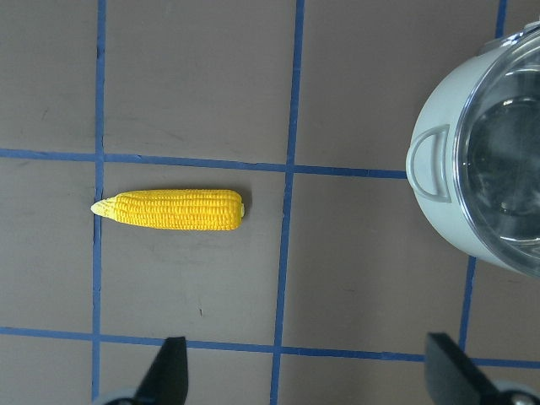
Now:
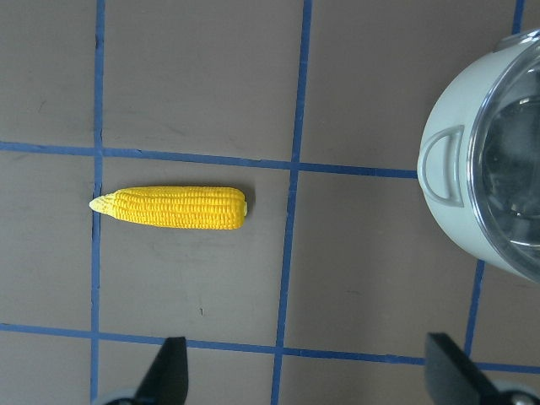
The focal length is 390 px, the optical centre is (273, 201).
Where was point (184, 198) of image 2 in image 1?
[183, 200]
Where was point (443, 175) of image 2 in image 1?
[431, 172]
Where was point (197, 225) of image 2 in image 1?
[195, 226]
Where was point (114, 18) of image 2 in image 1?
[114, 29]
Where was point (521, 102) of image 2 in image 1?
[504, 103]
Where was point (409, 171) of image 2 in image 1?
[402, 172]
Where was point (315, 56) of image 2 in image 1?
[308, 63]
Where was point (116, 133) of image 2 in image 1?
[117, 139]
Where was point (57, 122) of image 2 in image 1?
[60, 129]
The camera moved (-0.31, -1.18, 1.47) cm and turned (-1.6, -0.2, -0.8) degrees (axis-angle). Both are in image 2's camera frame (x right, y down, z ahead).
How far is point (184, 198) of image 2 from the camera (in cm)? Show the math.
Match in image 1: (183, 200)
Lens distortion: small
With the camera's turn undone = (183, 200) rotated by (1.6, 0.2, 0.8) degrees = (184, 188)
Disparity in y = 188 - 198 = -10 px
Pixels from centre = 188 - 201 = -13 px
Depth = (focal length · move down - pixels from centre · move ahead) / disparity = (390 · (-1.18) - (-13) · 1.47) / (-10) = (-460.2 - (-19.11)) / (-10) = -441.09 / (-10) = 44.1 cm
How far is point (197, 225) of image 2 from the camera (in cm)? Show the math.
Match in image 1: (195, 226)
Lens distortion: small
With the camera's turn undone = (195, 226) rotated by (1.6, 0.2, 0.8) degrees = (196, 214)
Disparity in y = 214 - 225 = -11 px
Pixels from centre = 214 - 201 = 13 px
Depth = (focal length · move down - pixels from centre · move ahead) / disparity = (390 · (-1.18) - 13 · 1.47) / (-11) = (-460.2 - 19.11) / (-11) = -479.31 / (-11) = 43.6 cm
